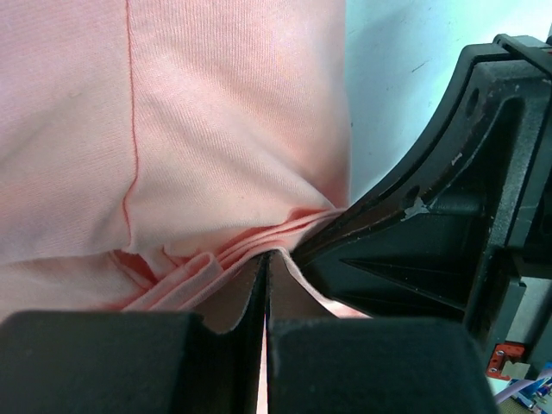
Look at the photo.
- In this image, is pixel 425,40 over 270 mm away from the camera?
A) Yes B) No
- B
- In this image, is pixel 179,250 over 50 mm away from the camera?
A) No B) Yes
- B
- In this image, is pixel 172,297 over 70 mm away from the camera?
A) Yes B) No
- A
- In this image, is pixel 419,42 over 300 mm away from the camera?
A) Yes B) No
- B
